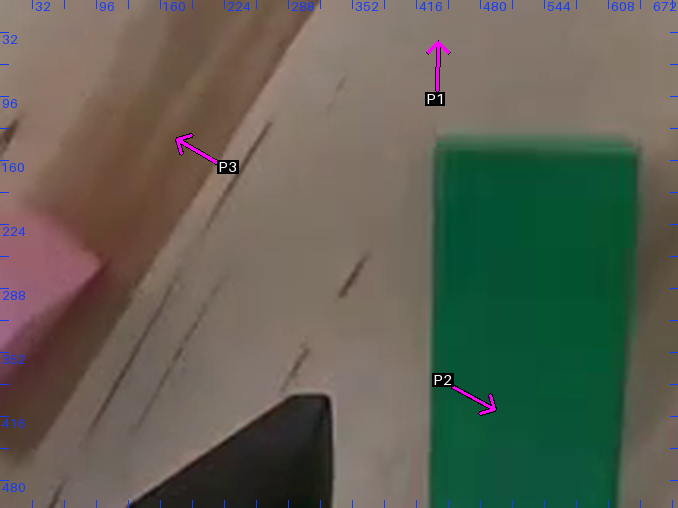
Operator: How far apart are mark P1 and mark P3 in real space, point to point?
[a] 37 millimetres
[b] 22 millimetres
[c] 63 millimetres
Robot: [a]
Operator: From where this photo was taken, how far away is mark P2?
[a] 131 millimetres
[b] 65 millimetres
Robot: [a]
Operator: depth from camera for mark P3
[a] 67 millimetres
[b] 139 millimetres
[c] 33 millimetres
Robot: [b]
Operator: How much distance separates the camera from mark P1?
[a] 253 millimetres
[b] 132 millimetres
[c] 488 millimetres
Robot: [b]
